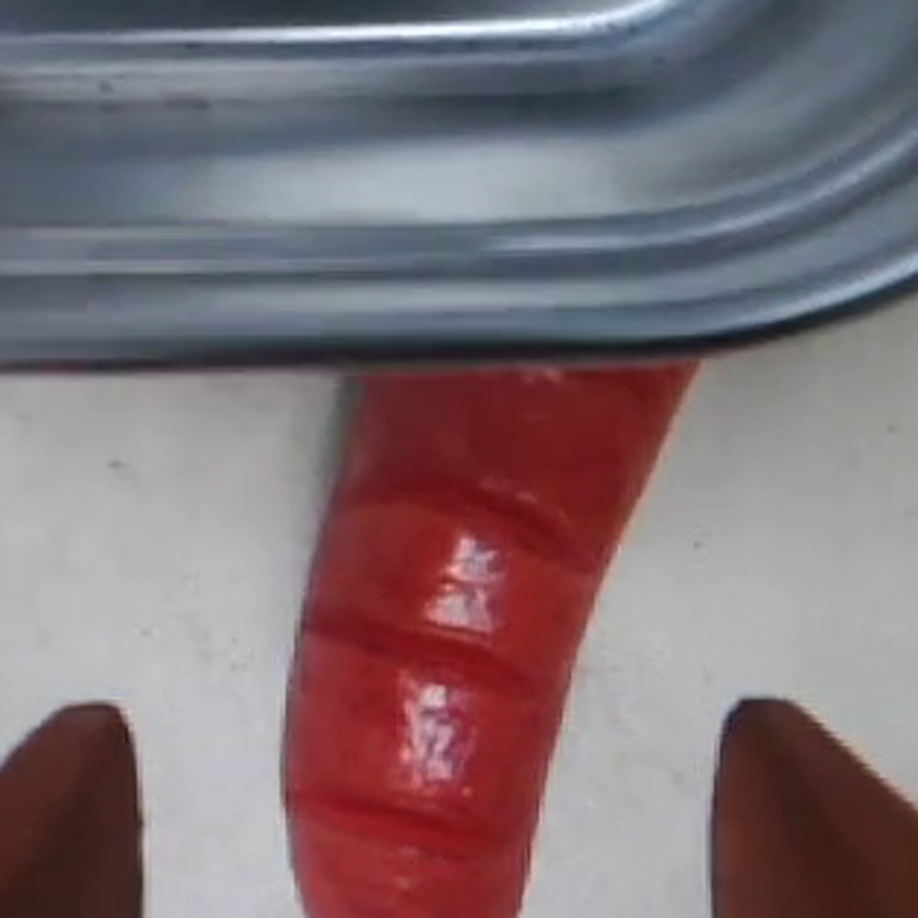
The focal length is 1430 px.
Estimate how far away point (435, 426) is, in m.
0.124
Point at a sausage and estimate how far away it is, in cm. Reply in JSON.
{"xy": [488, 485], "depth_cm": 12.2}
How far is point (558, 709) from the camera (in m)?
0.136
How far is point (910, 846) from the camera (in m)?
0.092
